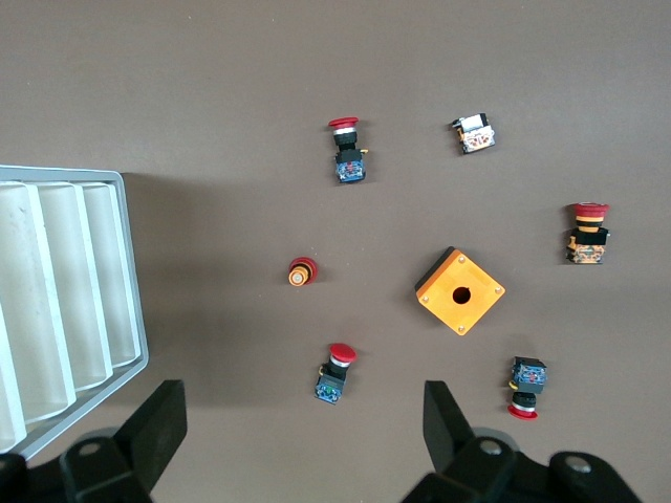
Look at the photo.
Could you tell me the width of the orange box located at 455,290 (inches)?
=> 3.2
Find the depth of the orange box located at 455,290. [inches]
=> 19.4
